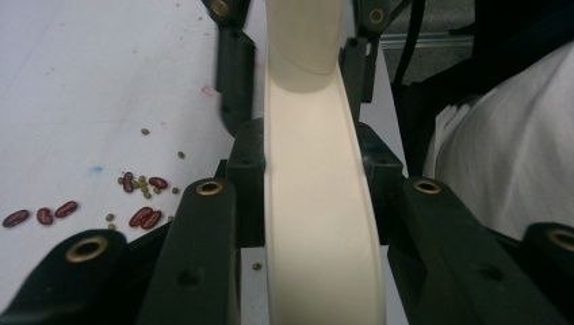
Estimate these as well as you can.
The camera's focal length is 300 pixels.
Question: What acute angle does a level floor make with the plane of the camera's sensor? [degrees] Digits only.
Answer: 30

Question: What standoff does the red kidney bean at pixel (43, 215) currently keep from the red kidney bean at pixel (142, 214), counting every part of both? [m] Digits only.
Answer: 0.057

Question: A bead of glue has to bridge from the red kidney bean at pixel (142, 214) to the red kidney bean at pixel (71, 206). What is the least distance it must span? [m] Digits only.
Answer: 0.045

